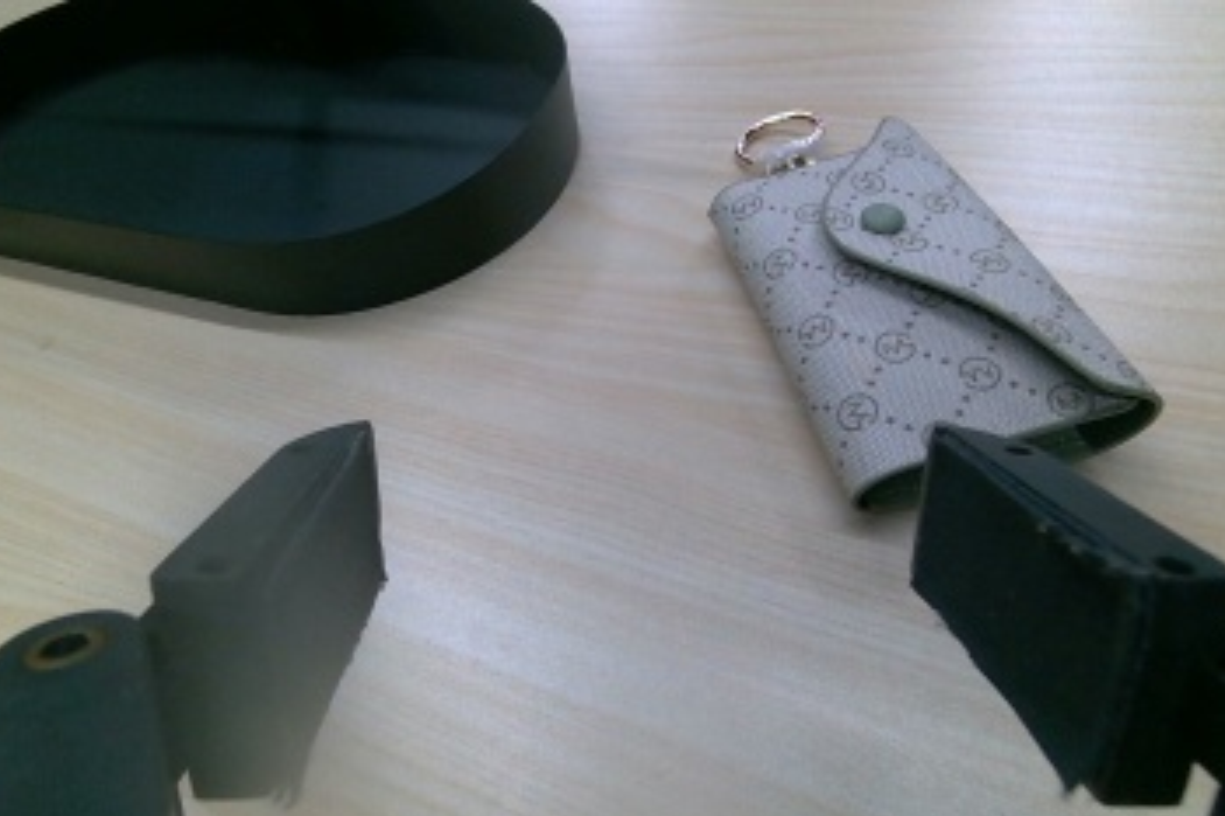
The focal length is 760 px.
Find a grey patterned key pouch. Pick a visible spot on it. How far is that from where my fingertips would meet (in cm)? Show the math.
Where the fingertips would meet: pixel (640, 464), depth ≈ 11.2 cm
Grey patterned key pouch: pixel (929, 327), depth ≈ 16.9 cm
Forward = object depth - fingertip depth = 16.9 - 11.2 = 5.7 cm
Right of the fingertips ≈ 6.9 cm
Down from the fingertips ≈ -2.7 cm
Total distance = √(forward² + right² + down²) = √(5.7² + 6.9² + (-2.7)²) = 9.3 cm
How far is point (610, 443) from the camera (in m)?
0.191
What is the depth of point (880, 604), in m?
0.156
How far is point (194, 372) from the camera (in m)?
0.230
